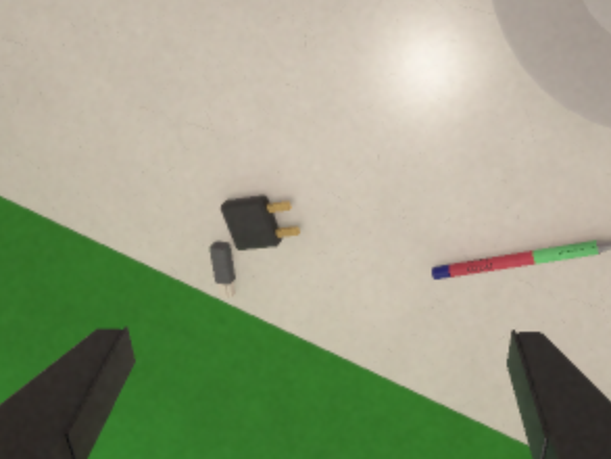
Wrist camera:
Query: Tell me if the point at [240, 88] is nearer to the camera than 60 centimetres. Reply YES or NO.
Result: YES
Query: What's the depth to the plug at [224, 268]? [centimeters]
Result: 51.8
Query: From this vantage point, how far off is the point at [188, 55]? [centimeters]
Result: 44.5
Query: Is it the case that the pen at [526, 257] is closer to the camera than the charger at [255, 222]? Reply YES or NO.
Result: YES
